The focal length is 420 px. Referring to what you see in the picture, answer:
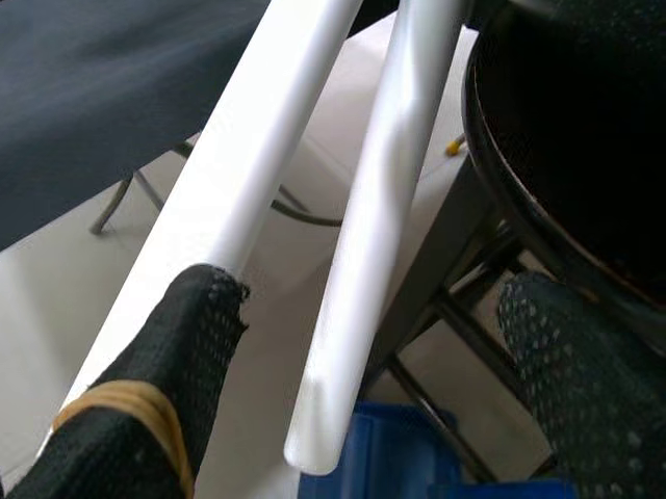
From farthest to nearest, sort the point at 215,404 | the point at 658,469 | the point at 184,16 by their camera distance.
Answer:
the point at 184,16
the point at 215,404
the point at 658,469

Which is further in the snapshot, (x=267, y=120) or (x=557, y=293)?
(x=267, y=120)

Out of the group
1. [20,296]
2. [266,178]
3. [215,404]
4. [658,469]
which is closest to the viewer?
[658,469]

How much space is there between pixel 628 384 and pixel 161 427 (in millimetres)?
69

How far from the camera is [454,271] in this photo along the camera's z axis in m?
0.346

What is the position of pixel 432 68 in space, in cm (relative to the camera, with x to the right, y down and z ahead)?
(4.5, -7.8, 19.0)

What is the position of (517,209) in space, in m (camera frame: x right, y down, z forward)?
(0.072, -0.012, 0.164)

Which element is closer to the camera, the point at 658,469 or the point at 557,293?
the point at 658,469

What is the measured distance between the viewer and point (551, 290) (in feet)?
0.270

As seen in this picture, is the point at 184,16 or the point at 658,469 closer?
the point at 658,469

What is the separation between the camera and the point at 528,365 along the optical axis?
0.275ft

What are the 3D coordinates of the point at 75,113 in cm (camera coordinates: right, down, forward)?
(-10.9, -5.3, 17.5)

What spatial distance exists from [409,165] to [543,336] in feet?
0.408

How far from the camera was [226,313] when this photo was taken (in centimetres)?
8.8

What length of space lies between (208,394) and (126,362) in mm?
18

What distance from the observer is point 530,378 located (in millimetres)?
83

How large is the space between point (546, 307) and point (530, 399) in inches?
0.74

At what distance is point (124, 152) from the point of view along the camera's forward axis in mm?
192

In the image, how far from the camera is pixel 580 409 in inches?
2.79

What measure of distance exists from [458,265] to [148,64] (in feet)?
0.845

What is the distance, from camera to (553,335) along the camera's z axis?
0.252 ft

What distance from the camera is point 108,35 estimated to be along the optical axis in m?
0.182
